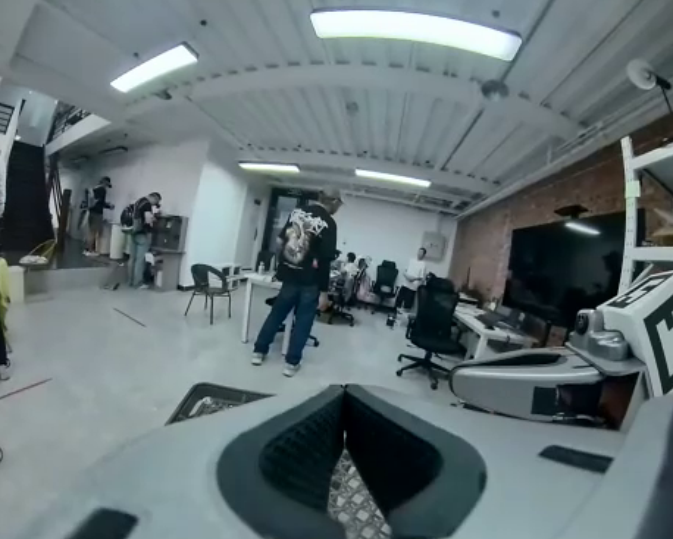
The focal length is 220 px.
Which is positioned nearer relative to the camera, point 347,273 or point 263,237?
point 347,273

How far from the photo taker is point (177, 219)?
3.274 m

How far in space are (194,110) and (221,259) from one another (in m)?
2.672

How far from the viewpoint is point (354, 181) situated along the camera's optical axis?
426.2 cm

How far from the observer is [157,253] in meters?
3.001

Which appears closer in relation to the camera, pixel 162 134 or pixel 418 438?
pixel 418 438

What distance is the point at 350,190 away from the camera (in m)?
4.766

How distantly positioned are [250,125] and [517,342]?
429.9 centimetres

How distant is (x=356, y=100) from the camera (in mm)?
2143

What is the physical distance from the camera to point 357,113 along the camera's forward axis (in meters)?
2.393

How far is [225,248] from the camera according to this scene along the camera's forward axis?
13.847 feet

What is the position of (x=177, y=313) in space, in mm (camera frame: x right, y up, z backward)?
(-2031, -550, -2450)

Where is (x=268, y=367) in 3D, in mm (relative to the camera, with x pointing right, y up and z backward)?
(-620, -889, -1857)

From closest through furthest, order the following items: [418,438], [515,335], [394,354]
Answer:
[418,438] < [515,335] < [394,354]

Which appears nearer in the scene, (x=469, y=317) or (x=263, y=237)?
(x=469, y=317)

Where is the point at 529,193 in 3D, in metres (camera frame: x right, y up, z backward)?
(2.413, 0.980, -2.186)

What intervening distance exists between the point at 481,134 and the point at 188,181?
436.3cm

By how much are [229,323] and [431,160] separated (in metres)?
3.773

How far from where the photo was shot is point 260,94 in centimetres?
218.0

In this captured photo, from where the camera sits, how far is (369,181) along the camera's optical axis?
4.216 metres

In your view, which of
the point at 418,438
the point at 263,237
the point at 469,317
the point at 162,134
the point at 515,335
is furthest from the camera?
the point at 263,237

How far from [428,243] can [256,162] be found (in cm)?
383.5

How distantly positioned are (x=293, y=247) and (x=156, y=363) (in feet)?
4.926
